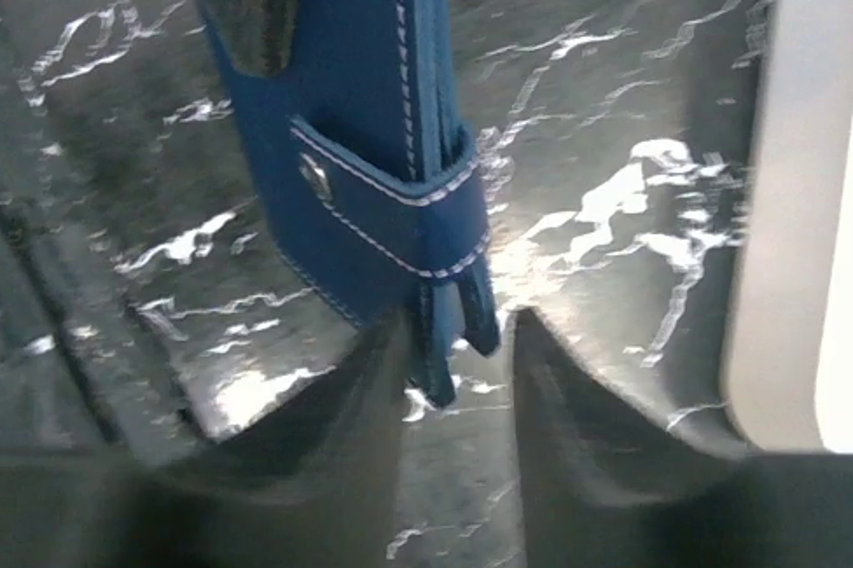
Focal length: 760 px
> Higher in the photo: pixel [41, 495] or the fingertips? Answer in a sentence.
The fingertips are higher in the photo.
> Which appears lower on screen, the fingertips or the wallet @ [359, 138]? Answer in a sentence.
In the photo, the fingertips appear lower than the wallet @ [359, 138].
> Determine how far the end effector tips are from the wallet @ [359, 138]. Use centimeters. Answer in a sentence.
It's 4.3 cm.
